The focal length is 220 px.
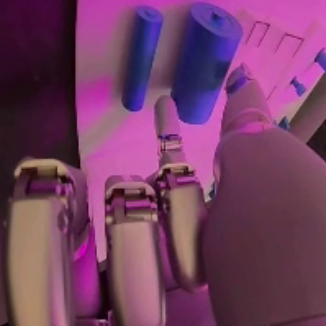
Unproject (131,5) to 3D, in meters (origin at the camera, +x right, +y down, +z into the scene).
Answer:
(-0.018, -0.062, 0.101)

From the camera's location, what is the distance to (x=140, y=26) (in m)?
0.099

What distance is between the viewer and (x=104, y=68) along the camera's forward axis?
0.120 m

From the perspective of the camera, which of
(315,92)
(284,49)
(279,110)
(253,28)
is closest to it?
(253,28)

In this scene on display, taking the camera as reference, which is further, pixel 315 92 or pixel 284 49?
pixel 315 92

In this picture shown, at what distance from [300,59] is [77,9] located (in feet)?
0.775

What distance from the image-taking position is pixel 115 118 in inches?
5.99

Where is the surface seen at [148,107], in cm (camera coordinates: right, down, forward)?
(-1.1, -3.2, 16.1)

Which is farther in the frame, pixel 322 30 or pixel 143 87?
pixel 322 30

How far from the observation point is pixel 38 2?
0.272 feet

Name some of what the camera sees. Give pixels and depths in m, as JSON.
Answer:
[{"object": "cylinder", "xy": [205, 59], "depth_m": 0.111}]

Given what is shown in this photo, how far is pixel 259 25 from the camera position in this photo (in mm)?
136

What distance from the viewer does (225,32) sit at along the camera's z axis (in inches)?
4.04

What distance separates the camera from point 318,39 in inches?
7.90

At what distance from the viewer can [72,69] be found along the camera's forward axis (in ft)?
0.378

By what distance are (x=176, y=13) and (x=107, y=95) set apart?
2.24 inches

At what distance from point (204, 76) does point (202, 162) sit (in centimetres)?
16.9

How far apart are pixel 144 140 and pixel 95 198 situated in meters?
0.067
